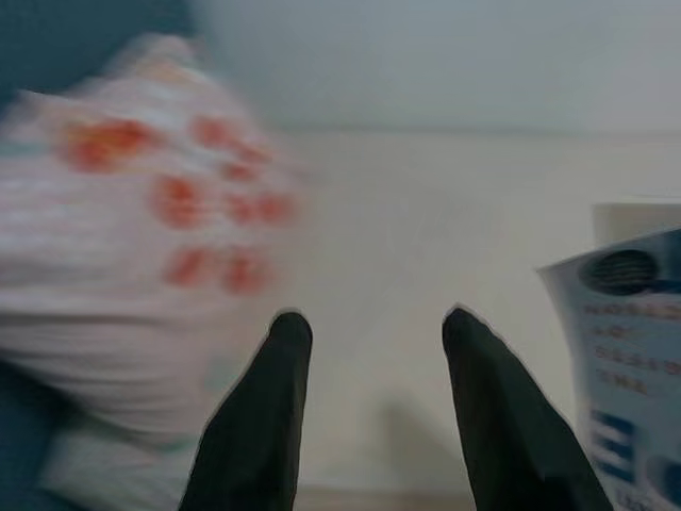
3D dist the surface at <118, 473> to the surface at <154, 373> ... 0.147 m.
the surface at <242, 48> depth value ... 0.929 m.
the surface at <530, 163> depth ... 0.886 m.
the surface at <16, 344> z distance from camera ... 0.379 m.
measured depth of the surface at <118, 473> ... 0.483 m.
deeper object, the surface at <154, 373> vs the surface at <470, 105> ... The surface at <470, 105>.
the surface at <530, 163> → the surface at <242, 48> length ... 0.662 m.
